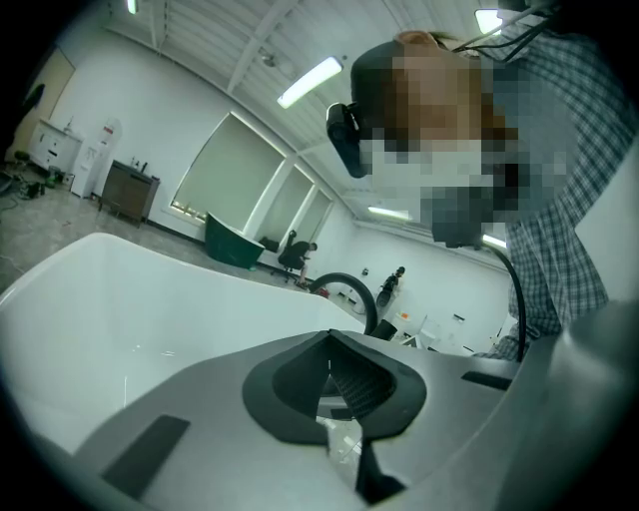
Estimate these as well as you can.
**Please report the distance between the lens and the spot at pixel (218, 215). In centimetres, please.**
287.3 centimetres

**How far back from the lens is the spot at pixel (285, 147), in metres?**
3.158 metres

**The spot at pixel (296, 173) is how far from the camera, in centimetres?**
357.7 centimetres

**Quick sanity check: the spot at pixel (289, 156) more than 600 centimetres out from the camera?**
Nope

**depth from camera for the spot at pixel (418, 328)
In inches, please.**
130.3 inches

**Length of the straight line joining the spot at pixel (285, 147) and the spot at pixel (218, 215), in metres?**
2.251 metres

